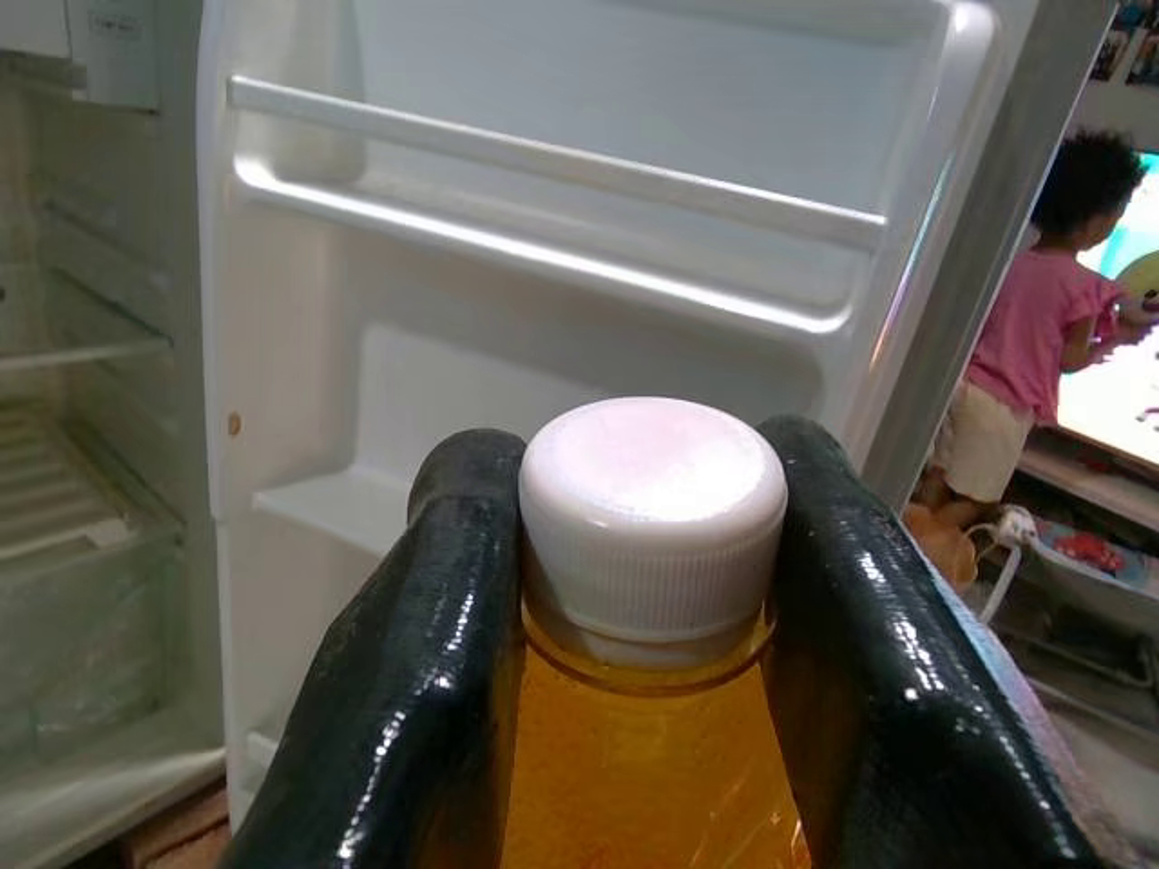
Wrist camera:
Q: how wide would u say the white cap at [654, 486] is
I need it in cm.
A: My estimate is 2.6 cm.
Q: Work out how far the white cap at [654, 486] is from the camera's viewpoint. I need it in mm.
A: Its depth is about 73 mm.
